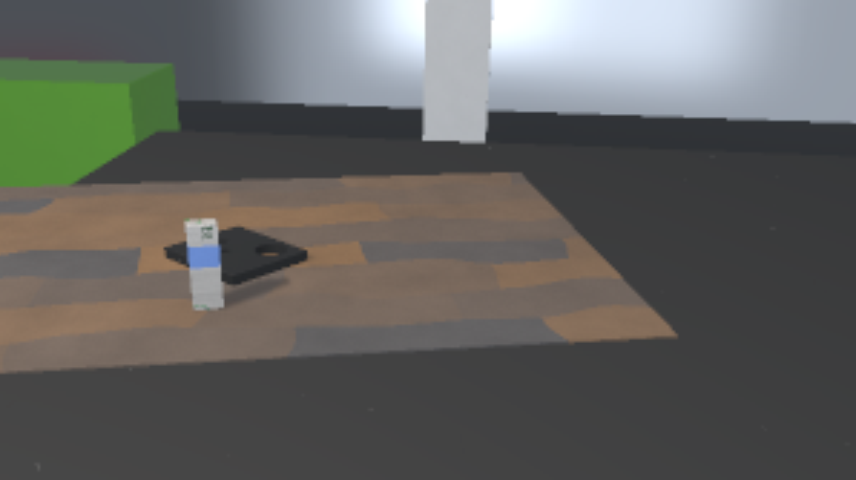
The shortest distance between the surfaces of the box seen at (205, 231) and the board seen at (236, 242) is 1.1 inches.
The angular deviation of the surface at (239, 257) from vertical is 89°.
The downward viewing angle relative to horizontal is 20°.
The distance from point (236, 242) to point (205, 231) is 4.6 inches.
